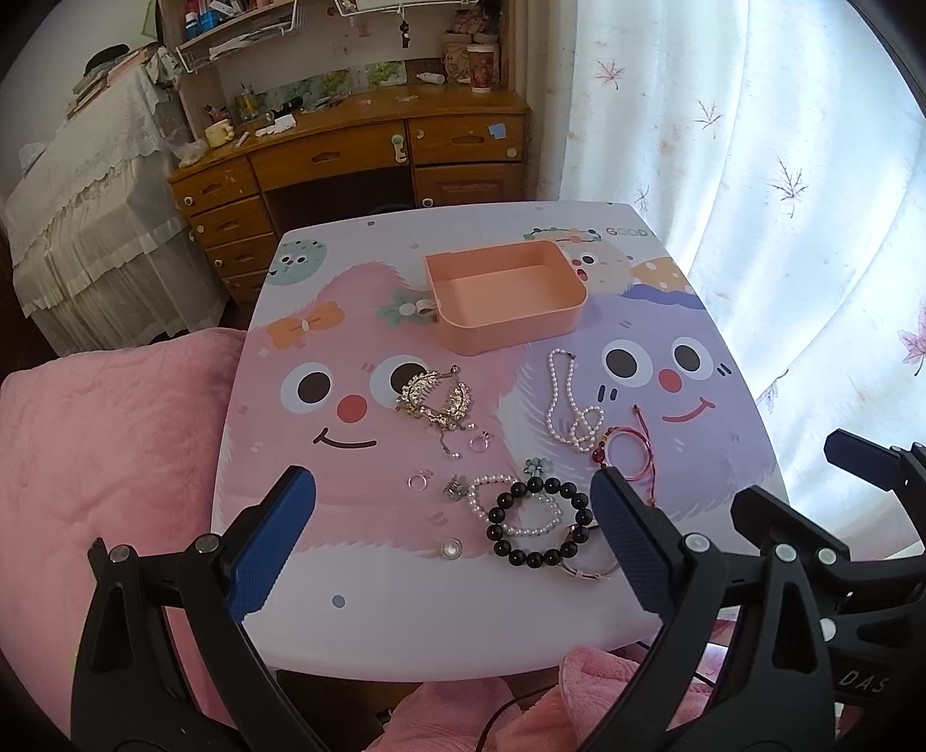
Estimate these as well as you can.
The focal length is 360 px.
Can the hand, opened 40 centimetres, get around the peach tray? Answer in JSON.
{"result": true}

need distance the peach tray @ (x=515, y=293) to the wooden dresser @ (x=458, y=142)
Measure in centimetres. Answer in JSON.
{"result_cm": 69.1}

